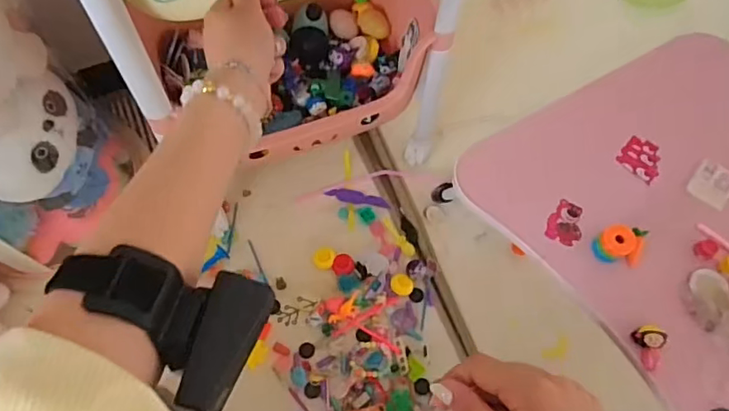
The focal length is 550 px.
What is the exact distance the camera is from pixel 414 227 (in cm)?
83.2

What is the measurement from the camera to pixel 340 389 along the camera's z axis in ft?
2.42

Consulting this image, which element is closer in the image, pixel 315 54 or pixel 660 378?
pixel 660 378

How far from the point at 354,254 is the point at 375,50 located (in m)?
0.30

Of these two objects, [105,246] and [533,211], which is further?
[533,211]

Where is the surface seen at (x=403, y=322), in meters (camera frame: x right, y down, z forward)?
(0.054, 0.163, 0.783)

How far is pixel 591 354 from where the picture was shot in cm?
77.7

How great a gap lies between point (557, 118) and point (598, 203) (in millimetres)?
105

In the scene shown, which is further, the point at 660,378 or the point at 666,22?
the point at 666,22

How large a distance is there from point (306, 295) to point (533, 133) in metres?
0.38

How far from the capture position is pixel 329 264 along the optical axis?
2.640ft

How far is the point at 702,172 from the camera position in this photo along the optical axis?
594 millimetres

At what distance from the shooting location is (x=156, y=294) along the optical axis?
269mm

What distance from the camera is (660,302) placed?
20.94 inches

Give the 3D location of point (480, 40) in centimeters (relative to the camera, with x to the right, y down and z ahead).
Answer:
(21.2, -30.1, 101.3)

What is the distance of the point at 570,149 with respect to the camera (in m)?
0.60

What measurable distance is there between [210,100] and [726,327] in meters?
0.50

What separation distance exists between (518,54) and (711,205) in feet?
1.85

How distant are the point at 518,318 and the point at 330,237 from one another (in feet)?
0.98

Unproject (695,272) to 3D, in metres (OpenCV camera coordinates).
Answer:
(0.321, 0.065, 0.544)

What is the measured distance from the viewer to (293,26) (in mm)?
822

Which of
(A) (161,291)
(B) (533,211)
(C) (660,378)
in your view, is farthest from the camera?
(B) (533,211)

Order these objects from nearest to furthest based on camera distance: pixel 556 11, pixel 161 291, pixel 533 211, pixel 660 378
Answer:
pixel 161 291, pixel 660 378, pixel 533 211, pixel 556 11
